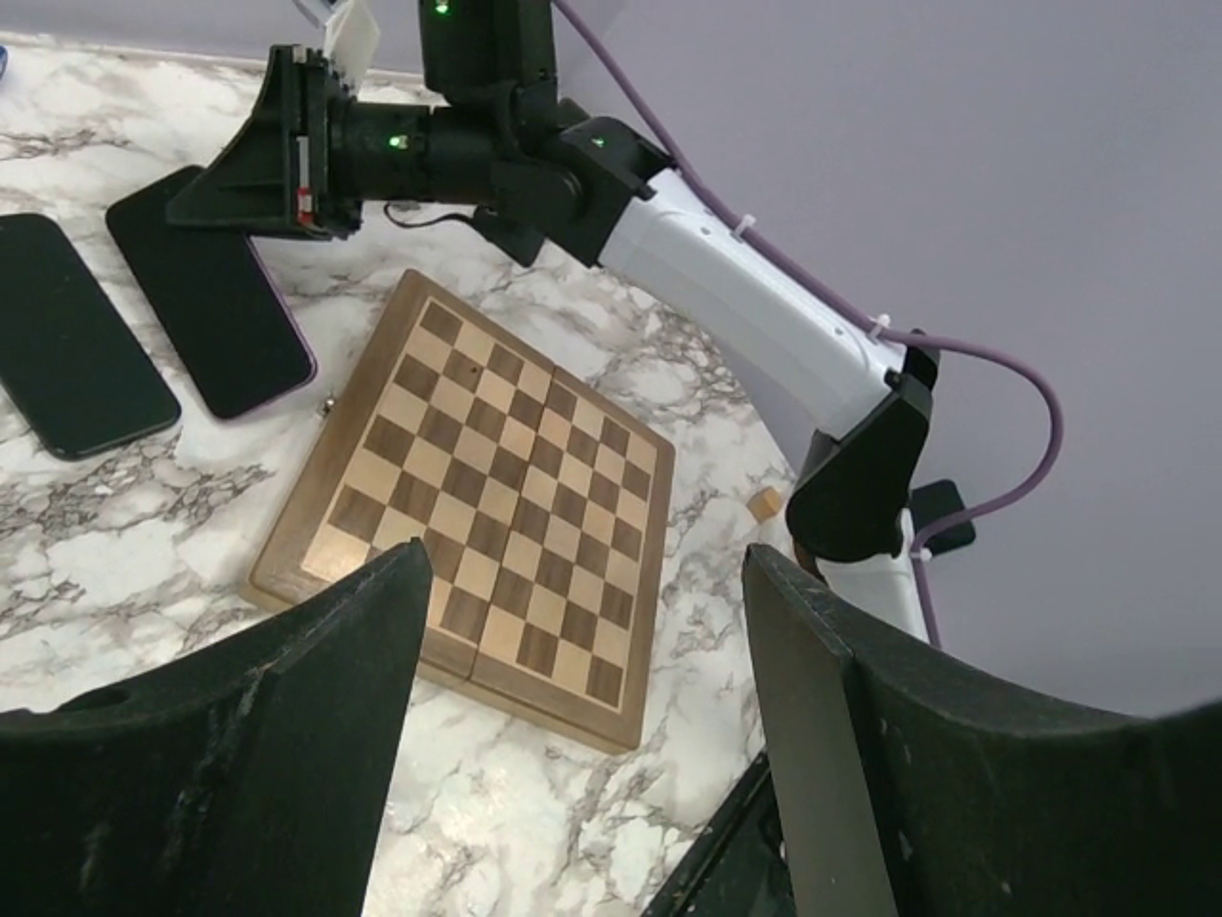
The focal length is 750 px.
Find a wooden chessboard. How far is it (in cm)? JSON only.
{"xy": [461, 444], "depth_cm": 54.4}
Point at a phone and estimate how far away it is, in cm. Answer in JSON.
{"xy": [205, 285], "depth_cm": 45.7}
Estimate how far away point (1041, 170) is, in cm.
68.5
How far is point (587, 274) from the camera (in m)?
0.778
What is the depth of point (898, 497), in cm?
42.7
